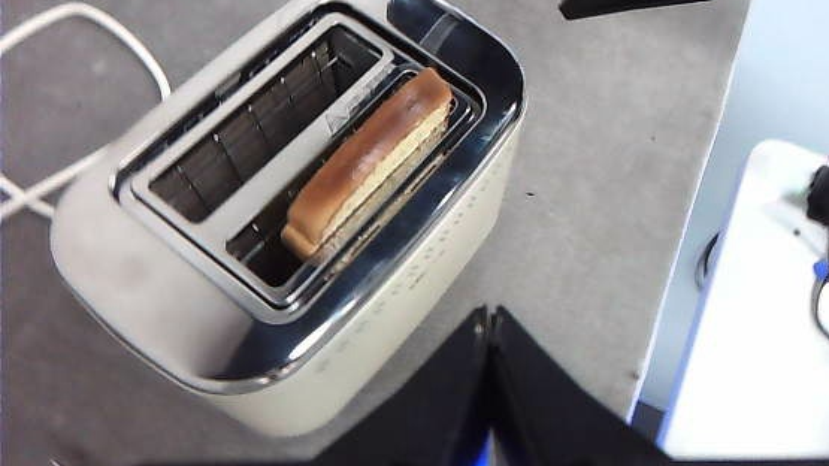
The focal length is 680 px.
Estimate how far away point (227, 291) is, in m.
0.32
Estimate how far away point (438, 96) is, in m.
0.35
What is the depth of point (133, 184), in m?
0.34
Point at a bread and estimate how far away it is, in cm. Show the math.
Position in the image: (371, 176)
Edges: (290, 247), (447, 84)
Span in pixels = sqrt((447 - 290)**2 + (247 - 84)**2) = 226 px
Physical span ~ 11.3 cm
Depth = focal length * physical span / span in pixels = 680 * 11.3 / 226 = 34.0 cm
